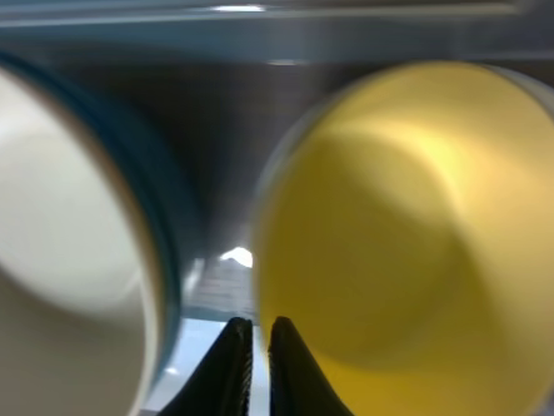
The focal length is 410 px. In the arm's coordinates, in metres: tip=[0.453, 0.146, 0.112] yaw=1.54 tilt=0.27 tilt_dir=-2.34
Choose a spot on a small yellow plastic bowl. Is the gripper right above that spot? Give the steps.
Small yellow plastic bowl: at (423, 247)
Spot straight below the gripper: (295, 238)
Offset right in the image ≈ 0.053 m
Offset up in the image ≈ -0.003 m
Image right, in the arm's axes = (cos(yaw), sin(yaw)) = (cos(1.54), sin(1.54)) = (0.031, 1.000)
Image up, in the arm's axes = (-sin(yaw), cos(yaw)) = (-1.000, 0.031)
Move = offset right × image right + offset up × image up = 0.053 × (0.031, 1.000) + (-0.003) × (-1.000, 0.031) = (0.005, 0.053) m
New position = tip + move = (0.453, 0.146) + (0.005, 0.053) = (0.458, 0.199) m
Distance to move = √(0.005² + 0.053²) = 0.053 m
Lined up (within 0.02 m)? 0.053 ≥ 0.02, so no
